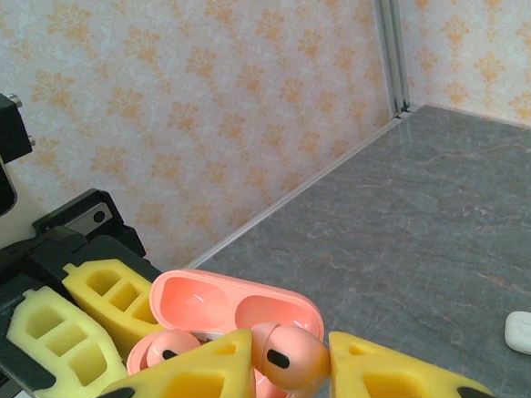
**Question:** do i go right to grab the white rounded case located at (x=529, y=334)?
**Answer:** Yep

